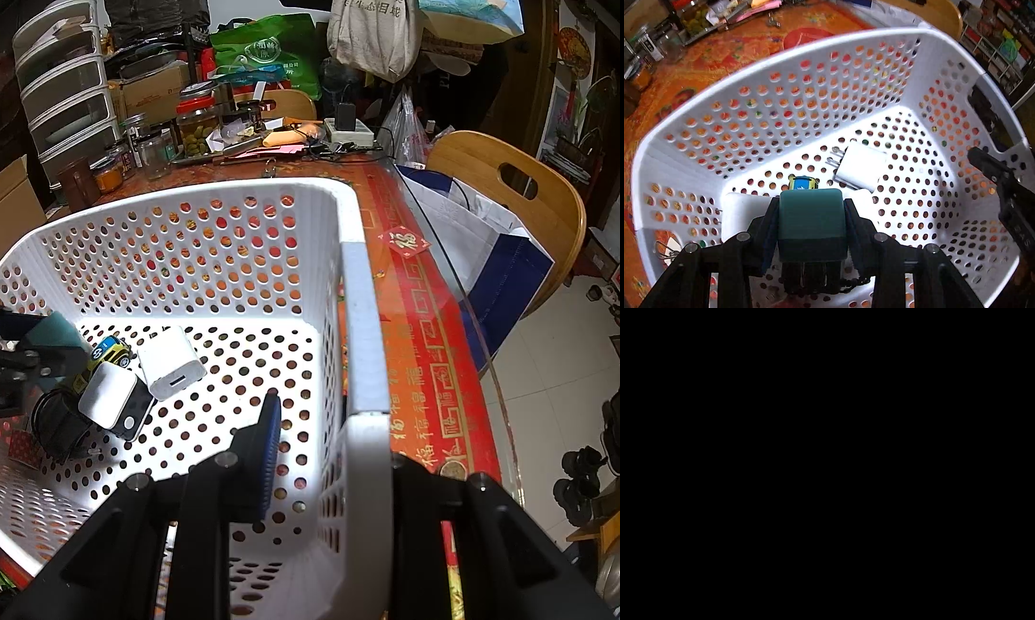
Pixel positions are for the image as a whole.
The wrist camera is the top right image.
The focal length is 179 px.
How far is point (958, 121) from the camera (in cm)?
15.9
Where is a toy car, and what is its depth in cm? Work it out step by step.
Position in the image: (803, 183)
Opposite edges: (790, 183), (817, 182)
Size in pixels = √((817 - 790)² + (183 - 182)²) = 27 px
Real size ≈ 2.9 cm
Depth = focal length · real size / size in pixels = 179 · 2.9 / 27 = 19.2 cm
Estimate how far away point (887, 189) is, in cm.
20.0
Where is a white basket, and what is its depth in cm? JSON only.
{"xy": [671, 136], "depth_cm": 11.6}
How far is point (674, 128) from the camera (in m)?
0.11
